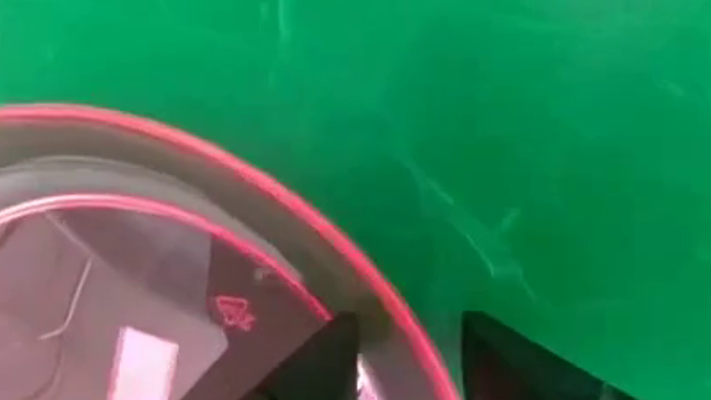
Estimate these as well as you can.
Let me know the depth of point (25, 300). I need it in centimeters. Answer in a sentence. From the lens, point (25, 300) is about 11.5 centimeters away.
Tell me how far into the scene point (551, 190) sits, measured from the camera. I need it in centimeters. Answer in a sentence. The estimated depth of point (551, 190) from the camera is 10.2 centimeters.
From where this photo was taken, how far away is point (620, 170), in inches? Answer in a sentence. Relative to the camera, point (620, 170) sits at a depth of 3.9 inches.
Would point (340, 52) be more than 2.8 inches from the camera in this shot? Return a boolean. True
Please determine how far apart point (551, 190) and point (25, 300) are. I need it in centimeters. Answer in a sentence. Between point (551, 190) and point (25, 300), the distance is 10.4 centimeters.
